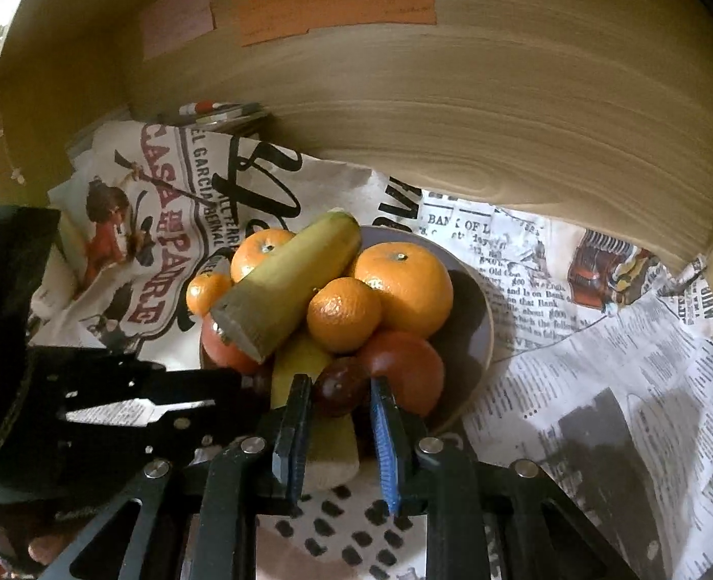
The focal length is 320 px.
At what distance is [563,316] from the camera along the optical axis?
21.4 centimetres

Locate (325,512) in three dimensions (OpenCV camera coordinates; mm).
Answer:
(-14, 109, 128)

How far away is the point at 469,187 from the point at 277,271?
8.46 inches

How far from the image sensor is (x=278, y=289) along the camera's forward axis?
5.72 inches

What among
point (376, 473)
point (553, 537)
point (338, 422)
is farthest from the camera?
point (376, 473)

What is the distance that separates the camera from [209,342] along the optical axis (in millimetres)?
169

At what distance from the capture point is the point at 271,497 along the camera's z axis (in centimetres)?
6.1

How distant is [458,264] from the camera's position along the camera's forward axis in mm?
229

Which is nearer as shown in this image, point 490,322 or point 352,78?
point 490,322

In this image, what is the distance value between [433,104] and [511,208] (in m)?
0.121

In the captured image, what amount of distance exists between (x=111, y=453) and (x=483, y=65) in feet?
1.084

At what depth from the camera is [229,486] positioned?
0.190 feet

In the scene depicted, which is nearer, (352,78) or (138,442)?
(138,442)

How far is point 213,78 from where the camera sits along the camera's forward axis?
28.6cm

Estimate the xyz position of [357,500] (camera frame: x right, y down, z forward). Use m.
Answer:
(0.002, 0.104, 0.132)

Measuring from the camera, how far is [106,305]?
24.8cm

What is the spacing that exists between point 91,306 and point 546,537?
1.239 ft

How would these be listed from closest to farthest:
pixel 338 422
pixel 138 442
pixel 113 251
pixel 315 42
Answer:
pixel 138 442, pixel 338 422, pixel 315 42, pixel 113 251

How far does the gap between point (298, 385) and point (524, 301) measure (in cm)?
20.5

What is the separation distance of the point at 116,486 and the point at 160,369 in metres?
0.080

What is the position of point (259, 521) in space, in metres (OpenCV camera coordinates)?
(-0.048, 0.117, 0.124)

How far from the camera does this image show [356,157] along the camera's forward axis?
30.7 centimetres

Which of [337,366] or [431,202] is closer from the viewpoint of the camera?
[337,366]
